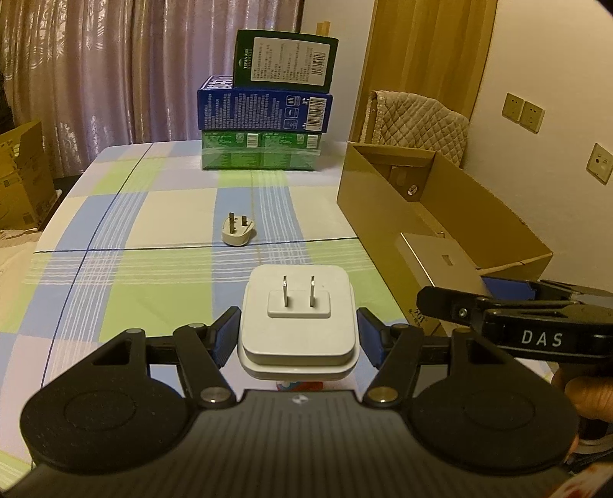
(1) closest to cam between point (251,79) and the checked tablecloth seen at (153,238)?
Solution: checked tablecloth seen at (153,238)
(2) Give the depth of the white square power adapter seen at (298,326) relative to the camera. I need it in cm.
Solution: 12.8
(3) In terms of distance to the camera, which is greater: the small beige three-pin plug seen at (238,231) or point (455,339)?
Solution: small beige three-pin plug seen at (238,231)
(4) Range to point (515,328) (cm)?
Solution: 9.2
